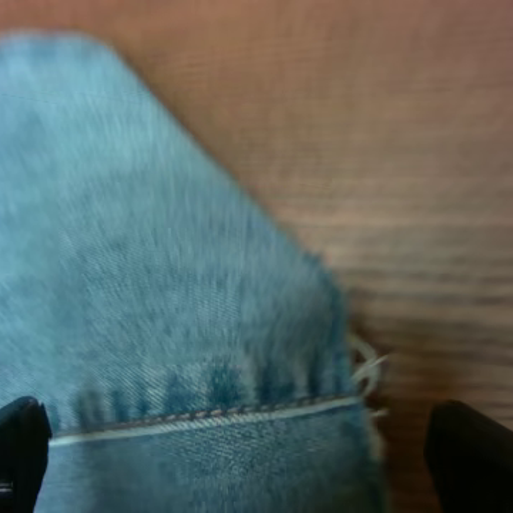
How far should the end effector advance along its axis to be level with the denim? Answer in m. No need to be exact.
0.06

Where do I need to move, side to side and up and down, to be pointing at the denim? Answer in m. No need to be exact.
left: 0.06, up: 0.01

